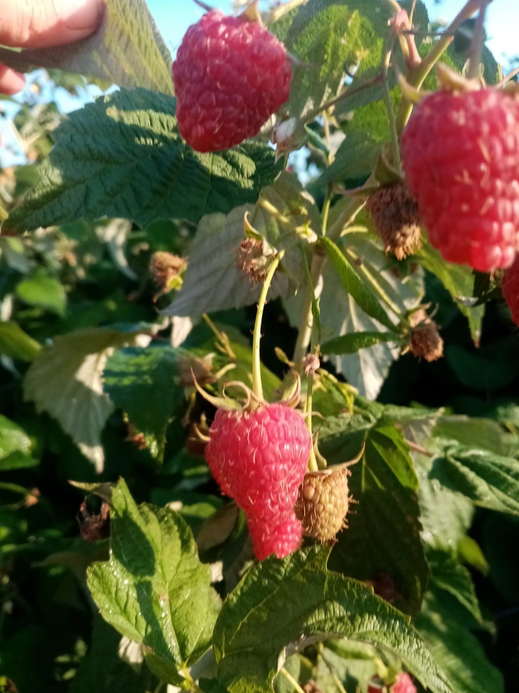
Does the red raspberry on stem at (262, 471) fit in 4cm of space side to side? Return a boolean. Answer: true
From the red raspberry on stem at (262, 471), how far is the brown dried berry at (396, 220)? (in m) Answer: My estimate is 0.058m.
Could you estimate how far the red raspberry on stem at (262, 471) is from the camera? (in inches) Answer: Approximately 6.7in.
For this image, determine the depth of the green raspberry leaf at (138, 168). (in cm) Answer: The depth is 18.1cm.
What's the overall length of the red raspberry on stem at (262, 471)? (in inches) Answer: It's 1.2in long.
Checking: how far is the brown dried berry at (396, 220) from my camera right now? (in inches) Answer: Somewhere near 6.4in.
